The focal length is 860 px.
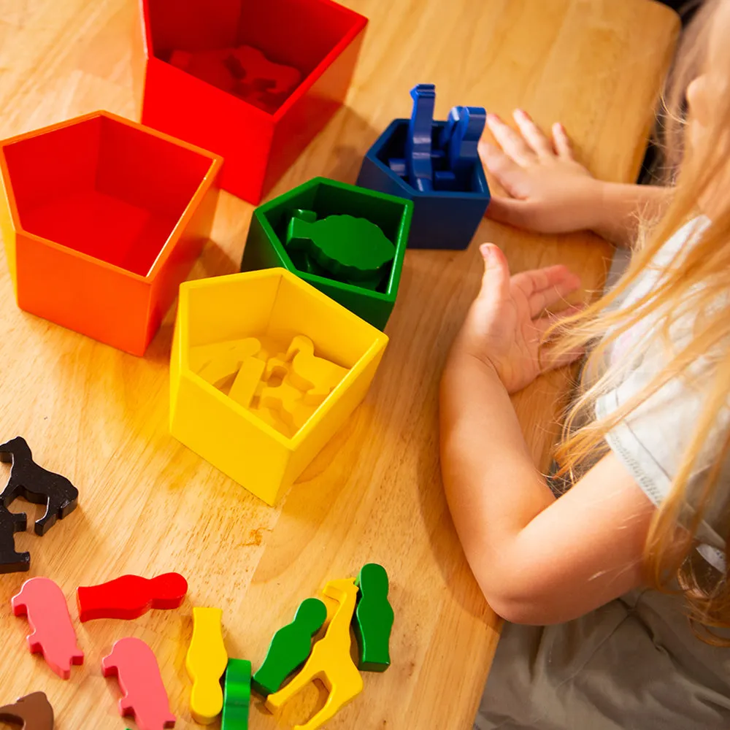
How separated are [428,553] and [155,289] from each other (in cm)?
29

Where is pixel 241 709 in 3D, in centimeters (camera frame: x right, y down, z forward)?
(-8, 22, 55)

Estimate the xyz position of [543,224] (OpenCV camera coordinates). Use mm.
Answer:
(184, -145, 887)

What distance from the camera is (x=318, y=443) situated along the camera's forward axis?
2.15 feet

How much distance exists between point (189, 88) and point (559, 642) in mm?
599

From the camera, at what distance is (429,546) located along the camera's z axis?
66 centimetres

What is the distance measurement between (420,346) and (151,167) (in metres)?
0.28

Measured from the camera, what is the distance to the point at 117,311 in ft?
2.12

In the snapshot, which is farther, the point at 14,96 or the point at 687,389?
the point at 14,96

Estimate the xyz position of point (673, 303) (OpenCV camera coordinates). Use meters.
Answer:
(0.23, -0.05, 0.64)

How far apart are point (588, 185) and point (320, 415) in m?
0.47

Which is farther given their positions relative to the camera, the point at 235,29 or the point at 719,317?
the point at 235,29

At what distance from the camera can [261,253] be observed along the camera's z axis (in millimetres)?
711

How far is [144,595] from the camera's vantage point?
57 cm

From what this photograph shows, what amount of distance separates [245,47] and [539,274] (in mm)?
372

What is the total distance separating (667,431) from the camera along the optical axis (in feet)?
2.05

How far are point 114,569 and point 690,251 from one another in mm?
464

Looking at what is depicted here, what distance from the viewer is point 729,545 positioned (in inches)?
25.6

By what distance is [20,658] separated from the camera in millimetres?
536

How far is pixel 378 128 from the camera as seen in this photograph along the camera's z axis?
0.91m
